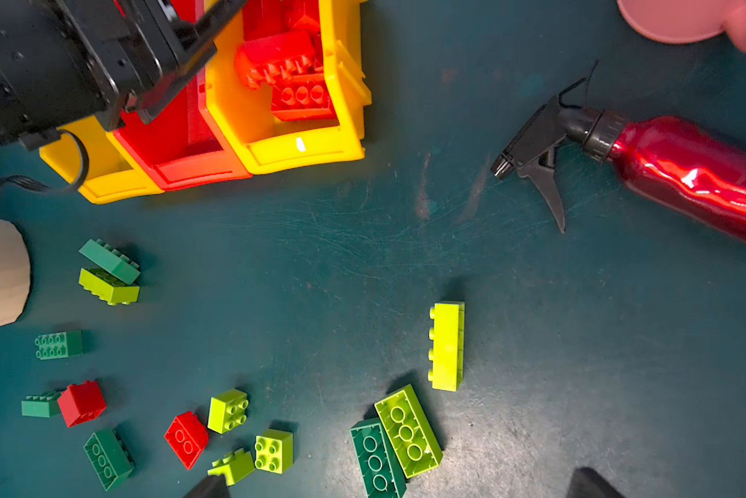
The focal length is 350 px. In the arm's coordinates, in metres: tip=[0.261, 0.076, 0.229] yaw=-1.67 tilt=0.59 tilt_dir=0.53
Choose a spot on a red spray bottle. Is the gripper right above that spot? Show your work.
Red spray bottle: at (730, 180)
Spot straight below the gripper: (476, 354)
Offset right in the image: about 0.150 m
Offset up in the image: about 0.109 m
Image right, in the arm's axes = (cos(yaw), sin(yaw)) = (cos(-1.67), sin(-1.67)) = (-0.099, -0.995)
Image up, in the arm's axes = (-sin(yaw), cos(yaw)) = (0.995, -0.099)
Move = offset right * image right + offset up * image up = 0.150 * (-0.099, -0.995) + 0.109 * (0.995, -0.099) = (0.094, -0.160) m
New position = tip + move = (0.261, 0.076) + (0.094, -0.160) = (0.355, -0.084) m
Distance to move = sqrt(0.094^2 + (-0.160)^2) = 0.186 m
Lined up (within 0.02 m)? 0.186 >= 0.02, so no
